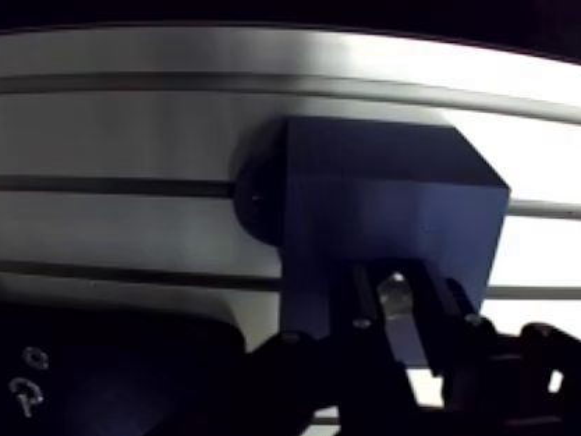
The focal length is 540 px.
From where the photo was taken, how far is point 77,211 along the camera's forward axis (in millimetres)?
248

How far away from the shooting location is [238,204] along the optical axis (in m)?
0.234

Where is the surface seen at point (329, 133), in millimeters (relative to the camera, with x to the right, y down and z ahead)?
(15, -33, 205)

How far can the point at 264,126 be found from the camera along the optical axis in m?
0.230

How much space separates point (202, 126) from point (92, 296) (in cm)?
11.4

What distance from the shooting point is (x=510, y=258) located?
258 mm

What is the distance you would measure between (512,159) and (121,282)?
0.666ft

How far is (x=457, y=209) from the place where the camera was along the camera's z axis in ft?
0.555

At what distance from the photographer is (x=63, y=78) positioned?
22.3 centimetres

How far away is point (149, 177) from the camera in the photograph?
240 mm

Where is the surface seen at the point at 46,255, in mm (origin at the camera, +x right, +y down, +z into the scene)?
(-128, 19, 260)

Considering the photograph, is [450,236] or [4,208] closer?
[450,236]

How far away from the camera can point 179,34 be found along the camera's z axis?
212 millimetres

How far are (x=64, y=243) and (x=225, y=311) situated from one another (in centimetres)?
9.1

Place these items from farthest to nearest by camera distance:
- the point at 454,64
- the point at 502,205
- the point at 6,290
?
the point at 6,290 > the point at 454,64 > the point at 502,205

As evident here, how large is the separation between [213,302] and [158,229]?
0.049m

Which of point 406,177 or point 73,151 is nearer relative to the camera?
point 406,177

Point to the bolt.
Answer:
(390, 290)
